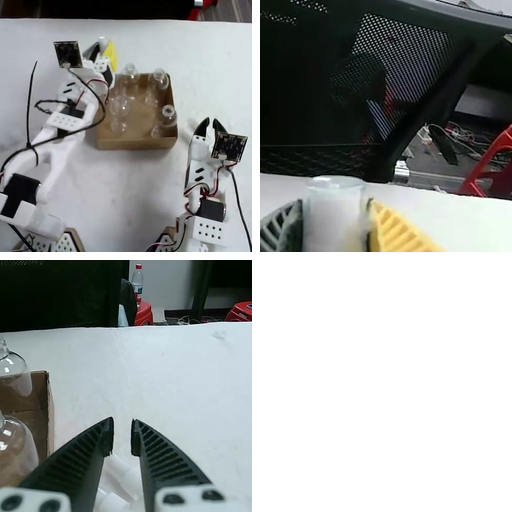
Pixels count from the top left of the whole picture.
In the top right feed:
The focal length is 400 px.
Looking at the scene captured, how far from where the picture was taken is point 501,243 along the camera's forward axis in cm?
43.0

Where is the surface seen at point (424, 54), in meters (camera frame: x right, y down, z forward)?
(0.046, -0.089, 0.505)

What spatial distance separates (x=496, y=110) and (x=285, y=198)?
2417 mm

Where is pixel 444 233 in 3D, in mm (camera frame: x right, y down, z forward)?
(58, 108, 410)

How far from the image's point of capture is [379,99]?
0.573 meters

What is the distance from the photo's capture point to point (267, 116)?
538 millimetres

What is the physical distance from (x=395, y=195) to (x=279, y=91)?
0.205m

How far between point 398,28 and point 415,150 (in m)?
1.692

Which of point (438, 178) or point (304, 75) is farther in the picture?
point (438, 178)

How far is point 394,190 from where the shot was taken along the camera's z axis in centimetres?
43.8

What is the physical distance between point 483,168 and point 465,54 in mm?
1400

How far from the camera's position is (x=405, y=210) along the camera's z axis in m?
0.415

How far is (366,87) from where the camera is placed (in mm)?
546

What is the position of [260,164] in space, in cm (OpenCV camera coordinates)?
(-18.6, 5.8, 58.5)

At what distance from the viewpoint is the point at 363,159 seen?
67.6 cm

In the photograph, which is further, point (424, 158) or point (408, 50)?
point (424, 158)

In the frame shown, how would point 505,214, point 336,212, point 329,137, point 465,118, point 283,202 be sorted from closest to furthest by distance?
point 336,212 → point 283,202 → point 505,214 → point 329,137 → point 465,118

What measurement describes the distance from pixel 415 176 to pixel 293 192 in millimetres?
1551

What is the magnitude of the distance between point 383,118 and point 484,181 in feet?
4.643

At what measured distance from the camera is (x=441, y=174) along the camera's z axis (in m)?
2.001

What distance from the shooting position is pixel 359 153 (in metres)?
0.660

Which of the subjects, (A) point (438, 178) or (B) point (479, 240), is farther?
(A) point (438, 178)

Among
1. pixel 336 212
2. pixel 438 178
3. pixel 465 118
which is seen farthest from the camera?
pixel 465 118
